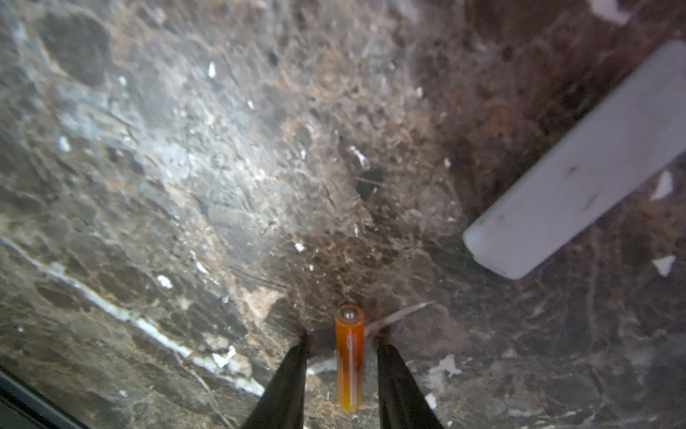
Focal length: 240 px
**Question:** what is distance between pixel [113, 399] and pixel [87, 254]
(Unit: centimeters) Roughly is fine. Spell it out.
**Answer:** eight centimetres

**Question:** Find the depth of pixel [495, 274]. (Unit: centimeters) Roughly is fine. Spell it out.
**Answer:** eight centimetres

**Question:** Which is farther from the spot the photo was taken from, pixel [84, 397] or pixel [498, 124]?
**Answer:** pixel [84, 397]

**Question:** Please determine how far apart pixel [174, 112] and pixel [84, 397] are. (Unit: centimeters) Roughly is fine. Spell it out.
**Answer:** fourteen centimetres

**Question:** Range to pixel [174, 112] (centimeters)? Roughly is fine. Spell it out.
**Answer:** seven centimetres

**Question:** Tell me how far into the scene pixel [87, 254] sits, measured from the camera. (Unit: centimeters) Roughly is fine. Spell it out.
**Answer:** nine centimetres

